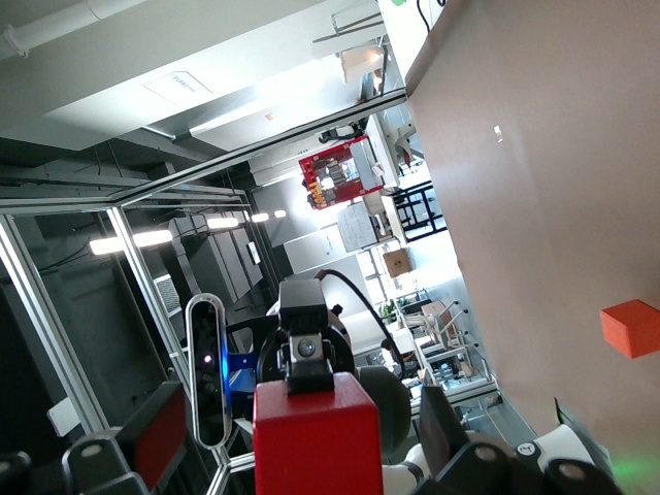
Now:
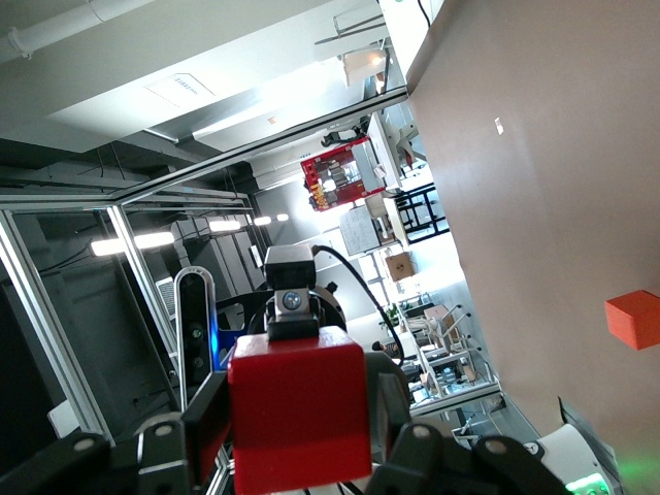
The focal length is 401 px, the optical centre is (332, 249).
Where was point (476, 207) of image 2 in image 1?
[475, 211]
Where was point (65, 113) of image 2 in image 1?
[63, 112]
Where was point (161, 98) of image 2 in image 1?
[159, 96]
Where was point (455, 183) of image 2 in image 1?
[453, 186]
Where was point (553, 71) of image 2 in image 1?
[551, 84]
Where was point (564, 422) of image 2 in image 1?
[560, 422]
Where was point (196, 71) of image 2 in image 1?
[194, 69]
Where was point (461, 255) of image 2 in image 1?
[459, 256]
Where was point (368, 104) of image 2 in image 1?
[367, 106]
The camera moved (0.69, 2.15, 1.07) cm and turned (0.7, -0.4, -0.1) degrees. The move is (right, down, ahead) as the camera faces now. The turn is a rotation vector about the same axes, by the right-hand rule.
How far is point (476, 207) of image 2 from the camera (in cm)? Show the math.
In image 1: (475, 211)
Lens distortion: small
Without the rotation = (475, 211) rotated by (-0.7, 0.4, 0.1) degrees = (478, 216)
Shift in y = 216 − 207 = 9 px, too small to triangulate
Depth ≈ 112.3 cm
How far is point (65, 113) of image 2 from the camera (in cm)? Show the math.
In image 1: (63, 112)
Lens distortion: small
Without the rotation = (63, 112) rotated by (-0.7, 0.4, 0.1) degrees = (68, 118)
Shift in y = 118 − 113 = 5 px, too small to triangulate
Depth ≈ 271.0 cm
